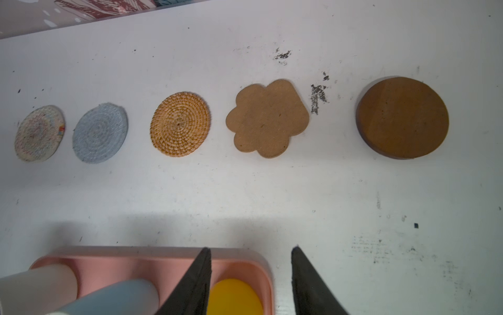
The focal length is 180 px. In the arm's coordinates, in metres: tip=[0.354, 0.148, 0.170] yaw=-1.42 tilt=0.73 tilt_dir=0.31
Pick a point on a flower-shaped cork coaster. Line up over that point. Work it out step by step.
Flower-shaped cork coaster: at (269, 115)
Where the gripper would land: (267, 225)
Offset right in the image ≈ 0.008 m
Offset up in the image ≈ 0.153 m
Image right, in the arm's axes = (cos(yaw), sin(yaw)) = (cos(-1.42), sin(-1.42)) = (0.150, -0.989)
Image up, in the arm's axes = (-sin(yaw), cos(yaw)) = (0.989, 0.150)
Move = offset right × image right + offset up × image up = 0.008 × (0.150, -0.989) + 0.153 × (0.989, 0.150) = (0.153, 0.015) m
New position = tip + move = (0.354, 0.148) + (0.153, 0.015) = (0.507, 0.163) m
Length of the move = √(0.153² + 0.015²) = 0.154 m
Lined up before moving (within 0.02 m)? 0.154 ≥ 0.02, so no
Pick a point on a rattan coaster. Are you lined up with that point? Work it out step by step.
Rattan coaster: at (180, 119)
Where the gripper would land: (267, 225)
Offset right in the image ≈ -0.142 m
Offset up in the image ≈ 0.155 m
Image right, in the arm's axes = (cos(yaw), sin(yaw)) = (cos(-1.42), sin(-1.42)) = (0.150, -0.989)
Image up, in the arm's axes = (-sin(yaw), cos(yaw)) = (0.989, 0.150)
Move = offset right × image right + offset up × image up = -0.142 × (0.150, -0.989) + 0.155 × (0.989, 0.150) = (0.132, 0.164) m
New position = tip + move = (0.354, 0.148) + (0.132, 0.164) = (0.486, 0.312) m
Length of the move = √(0.132² + 0.164²) = 0.211 m
Lined up (within 0.02 m)? 0.211 ≥ 0.02, so no
